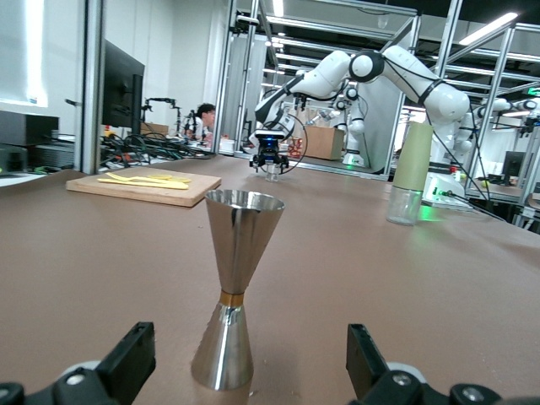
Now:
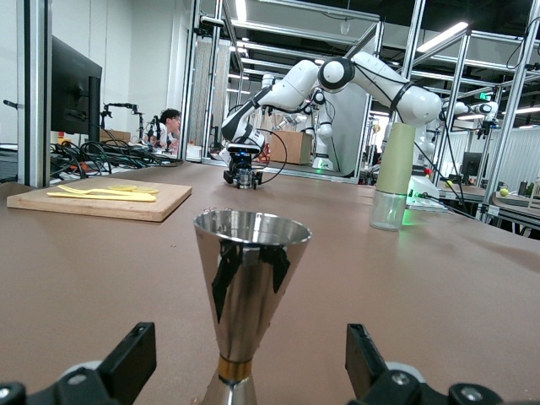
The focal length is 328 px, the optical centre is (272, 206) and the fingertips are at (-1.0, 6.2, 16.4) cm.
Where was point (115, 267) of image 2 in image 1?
[151, 240]
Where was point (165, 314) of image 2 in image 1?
[189, 276]
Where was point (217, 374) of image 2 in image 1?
[220, 303]
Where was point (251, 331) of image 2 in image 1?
[242, 269]
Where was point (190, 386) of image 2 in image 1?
[204, 322]
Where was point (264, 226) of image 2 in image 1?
[255, 201]
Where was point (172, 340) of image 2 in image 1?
[194, 294]
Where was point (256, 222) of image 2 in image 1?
[249, 198]
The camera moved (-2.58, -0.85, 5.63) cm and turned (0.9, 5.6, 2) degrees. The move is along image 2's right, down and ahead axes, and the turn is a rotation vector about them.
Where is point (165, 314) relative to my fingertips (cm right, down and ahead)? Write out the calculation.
In image 1: (189, 276)
Lens distortion: small
With the camera's turn undone = (189, 276) rotated by (-0.9, -5.6, -2) degrees = (156, 287)
Disparity in y = 287 - 314 = -27 px
Pixels from centre = 287 - 206 = 81 px
Depth = (focal length * move down - pixels from centre * move ahead) / disparity = (328 * (-0.85) - 81 * 5.63) / (-27) = (-278.8 - 456.03) / (-27) = -734.83 / (-27) = 27.2 cm
Right of the camera = (x - centre x) * depth / focal length = (165 - 272) * 27.2 / 328 = -8.9 cm
Down from the camera = (y - centre y) * depth / focal length = (314 - 206) * 27.2 / 328 = 9.0 cm
Offset = (right, down, depth) - fingertips = (-8.9, 9.0, 27.2) - (-1.0, 6.2, 16.4) = (-7.9, 2.8, 10.8) cm
Would closing now pinch that exact spot? no
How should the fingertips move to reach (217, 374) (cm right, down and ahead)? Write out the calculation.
In image 1: (220, 303)
Lens distortion: small
With the camera's turn undone = (220, 303) rotated by (-0.9, -5.6, -2) degrees = (190, 313)
Disparity in y = 313 - 374 = -61 px
Pixels from centre = 313 - 206 = 107 px
Depth = (focal length * move down - pixels from centre * move ahead) / disparity = (328 * (-0.85) - 107 * 5.63) / (-61) = (-278.8 - 602.41) / (-61) = -881.21 / (-61) = 14.4 cm
Right of the camera: about -2.5 cm
Down from the camera: about 7.5 cm
Offset = (right, down, depth) - fingertips = (-2.5, 7.5, 14.4) - (-1.0, 6.2, 16.4) = (-1.5, 1.3, -2.0) cm
Would closing now pinch that exact spot? maybe
